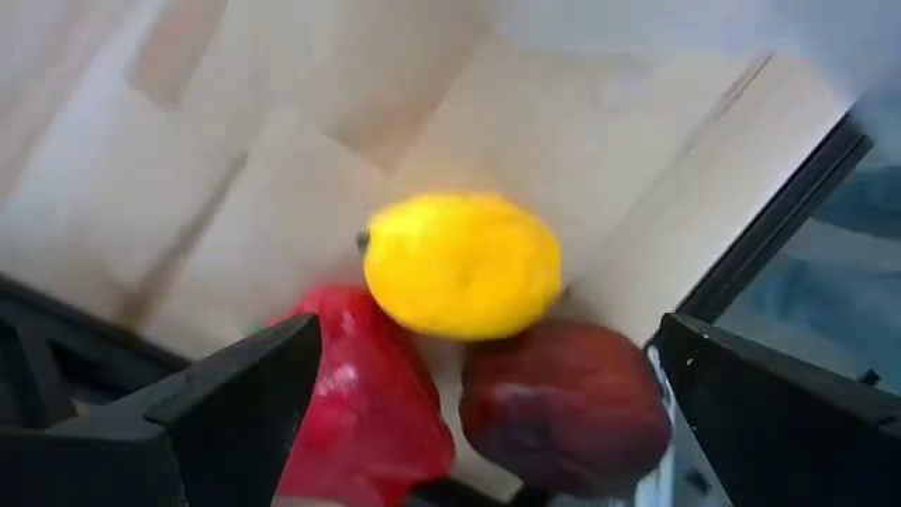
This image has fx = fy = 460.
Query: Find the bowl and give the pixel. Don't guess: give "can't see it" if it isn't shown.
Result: can't see it
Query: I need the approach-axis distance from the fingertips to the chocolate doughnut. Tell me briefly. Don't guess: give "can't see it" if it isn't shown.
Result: can't see it
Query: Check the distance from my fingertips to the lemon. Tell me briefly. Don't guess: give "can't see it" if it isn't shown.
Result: Approximately 0.038 meters.
